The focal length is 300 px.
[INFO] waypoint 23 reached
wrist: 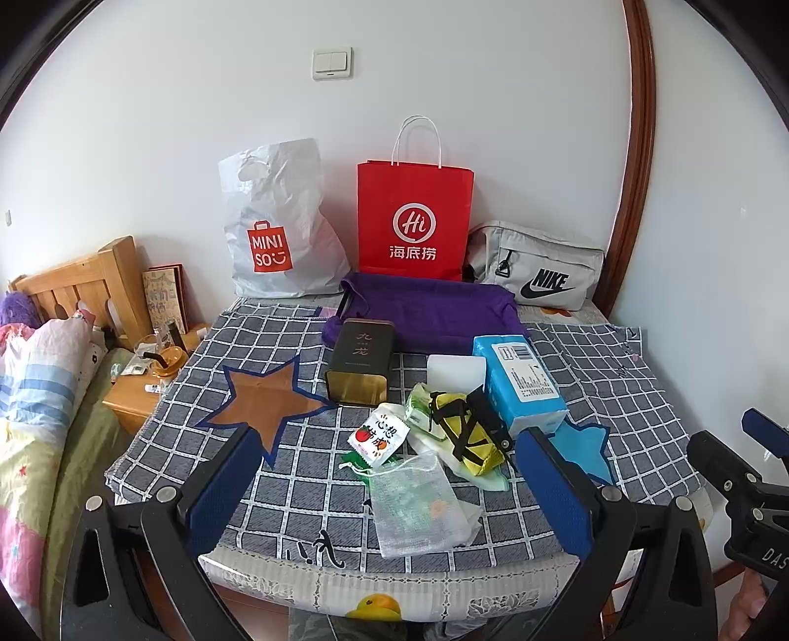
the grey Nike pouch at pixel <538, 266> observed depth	59.5cm.
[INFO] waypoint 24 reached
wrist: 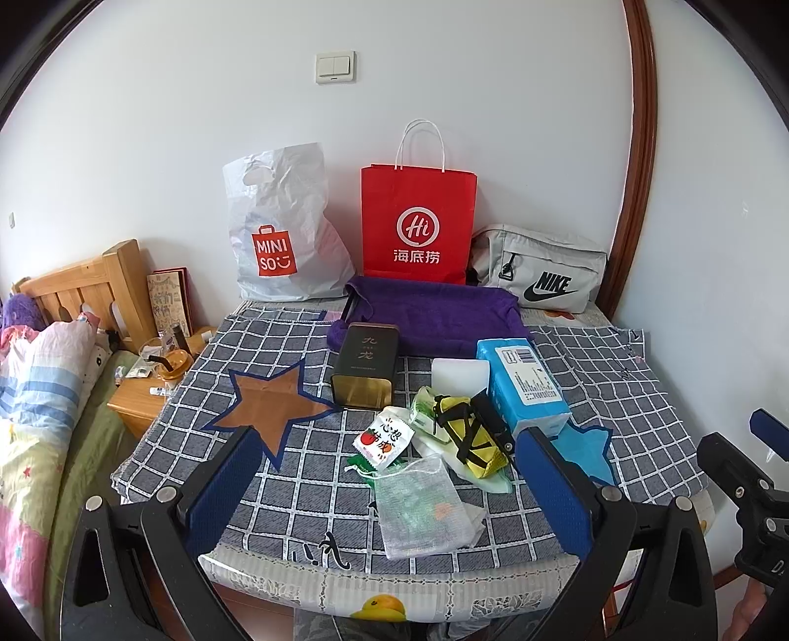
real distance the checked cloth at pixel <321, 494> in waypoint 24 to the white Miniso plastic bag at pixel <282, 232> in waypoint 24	43.0cm.
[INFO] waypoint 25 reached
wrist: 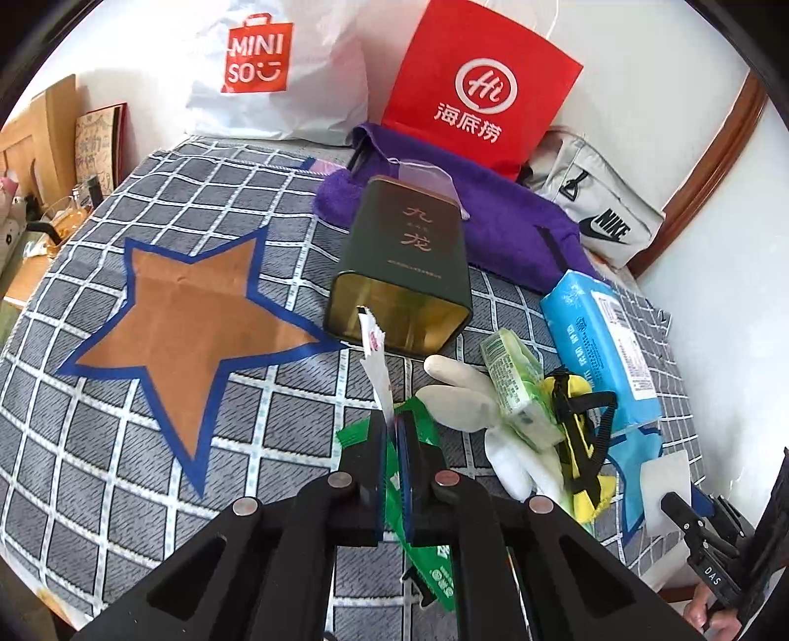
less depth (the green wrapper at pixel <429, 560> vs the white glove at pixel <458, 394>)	The green wrapper.
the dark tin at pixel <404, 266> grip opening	7.6cm.
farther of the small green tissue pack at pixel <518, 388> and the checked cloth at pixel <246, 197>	The checked cloth.
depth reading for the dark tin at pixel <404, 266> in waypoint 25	16.0cm.
